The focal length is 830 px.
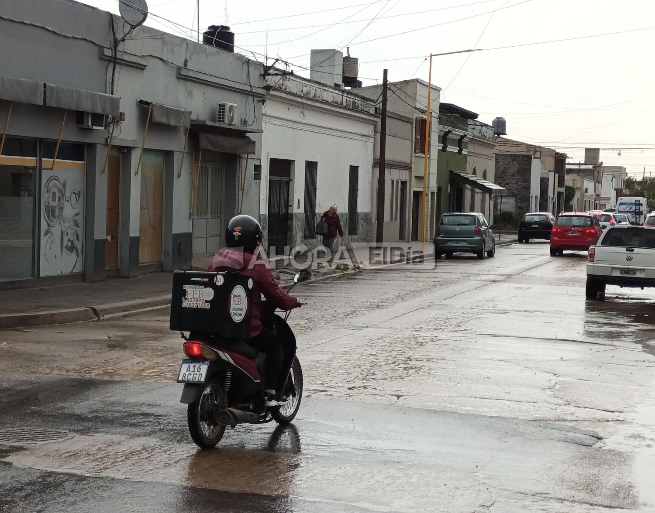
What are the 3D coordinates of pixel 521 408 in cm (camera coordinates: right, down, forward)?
(178, 140, 762)

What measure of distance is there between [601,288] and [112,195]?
413 inches

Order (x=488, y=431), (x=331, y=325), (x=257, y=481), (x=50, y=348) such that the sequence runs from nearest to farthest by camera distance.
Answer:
(x=257, y=481), (x=488, y=431), (x=50, y=348), (x=331, y=325)

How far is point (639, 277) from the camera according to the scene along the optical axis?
16.6 metres

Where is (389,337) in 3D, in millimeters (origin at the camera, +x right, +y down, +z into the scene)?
(862, 1136, 11594)

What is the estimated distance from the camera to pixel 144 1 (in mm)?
17484

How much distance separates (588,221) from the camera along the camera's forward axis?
105 feet

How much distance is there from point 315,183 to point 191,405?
76.1 feet

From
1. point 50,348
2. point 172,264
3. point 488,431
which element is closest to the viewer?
point 488,431

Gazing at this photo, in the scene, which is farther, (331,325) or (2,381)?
(331,325)

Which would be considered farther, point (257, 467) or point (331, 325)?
point (331, 325)

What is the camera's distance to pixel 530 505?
16.5 feet

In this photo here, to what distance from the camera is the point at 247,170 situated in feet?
76.9

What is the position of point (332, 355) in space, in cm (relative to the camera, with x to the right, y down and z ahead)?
(6, 121, 1013)

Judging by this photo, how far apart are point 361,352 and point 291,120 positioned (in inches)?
670

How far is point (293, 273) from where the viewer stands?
20.0 meters

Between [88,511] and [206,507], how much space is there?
67cm

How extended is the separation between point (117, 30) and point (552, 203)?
216ft

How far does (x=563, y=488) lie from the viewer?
538cm

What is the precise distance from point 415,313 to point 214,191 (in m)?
9.69

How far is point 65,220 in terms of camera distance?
635 inches

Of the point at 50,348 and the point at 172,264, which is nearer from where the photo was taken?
the point at 50,348

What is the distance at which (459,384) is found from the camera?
8609mm
